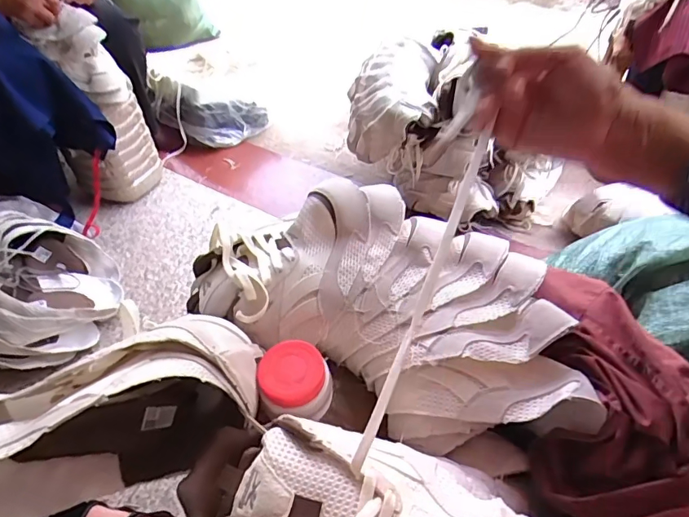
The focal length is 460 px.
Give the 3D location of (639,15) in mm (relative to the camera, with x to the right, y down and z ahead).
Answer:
(845, -694, 1320)

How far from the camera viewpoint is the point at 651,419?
0.343 metres

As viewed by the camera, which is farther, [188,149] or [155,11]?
[155,11]

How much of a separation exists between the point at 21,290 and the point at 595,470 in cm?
98.4

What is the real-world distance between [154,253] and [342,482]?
3.049 ft

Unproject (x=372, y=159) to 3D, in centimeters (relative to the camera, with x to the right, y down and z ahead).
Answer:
(6.4, -23.0, 107.1)

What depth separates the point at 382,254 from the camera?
0.459 m

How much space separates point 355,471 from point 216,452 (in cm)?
11.8

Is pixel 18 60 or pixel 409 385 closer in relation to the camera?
pixel 409 385

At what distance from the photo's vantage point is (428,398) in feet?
1.279

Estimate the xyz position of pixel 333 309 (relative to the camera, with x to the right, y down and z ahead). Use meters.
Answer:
(-0.010, 0.048, 0.436)

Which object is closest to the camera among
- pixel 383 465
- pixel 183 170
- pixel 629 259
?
pixel 383 465

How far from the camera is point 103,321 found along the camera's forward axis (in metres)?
0.947

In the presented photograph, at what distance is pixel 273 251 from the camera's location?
18.01 inches

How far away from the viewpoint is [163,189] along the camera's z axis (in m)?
1.279

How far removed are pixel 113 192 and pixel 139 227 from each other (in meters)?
0.131

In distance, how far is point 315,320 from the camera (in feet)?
1.429

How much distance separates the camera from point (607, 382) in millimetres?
368

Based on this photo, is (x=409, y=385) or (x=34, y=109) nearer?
(x=409, y=385)

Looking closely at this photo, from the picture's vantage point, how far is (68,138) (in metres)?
1.055

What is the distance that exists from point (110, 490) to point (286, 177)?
96.9cm

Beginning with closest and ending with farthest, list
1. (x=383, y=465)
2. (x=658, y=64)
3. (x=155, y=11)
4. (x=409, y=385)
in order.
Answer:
(x=383, y=465) → (x=409, y=385) → (x=658, y=64) → (x=155, y=11)

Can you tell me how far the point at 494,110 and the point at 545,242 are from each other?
2.744 ft
